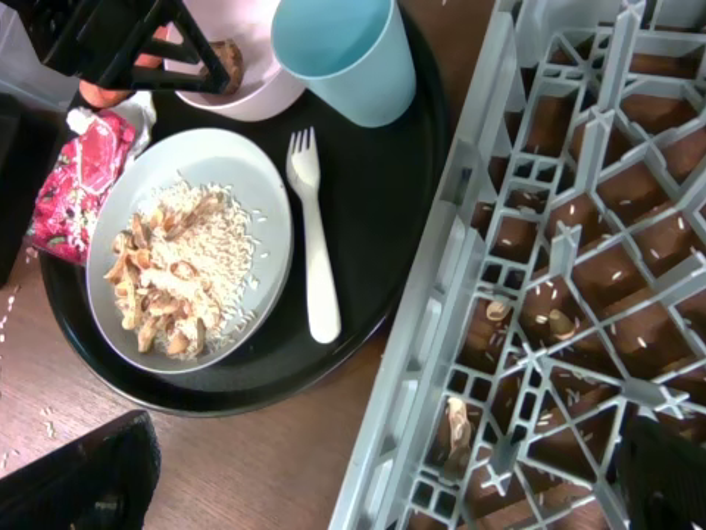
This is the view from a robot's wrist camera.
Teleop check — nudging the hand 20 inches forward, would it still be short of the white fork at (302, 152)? No.
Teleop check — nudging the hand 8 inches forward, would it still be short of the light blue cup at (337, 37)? Yes.
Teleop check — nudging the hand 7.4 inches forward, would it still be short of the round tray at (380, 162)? Yes.
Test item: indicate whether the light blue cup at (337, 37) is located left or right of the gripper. Left.
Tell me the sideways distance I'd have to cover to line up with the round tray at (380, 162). 0.1 inches left.
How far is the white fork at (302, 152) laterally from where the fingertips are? 2.3 inches left.
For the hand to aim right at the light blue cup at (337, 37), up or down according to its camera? Up.
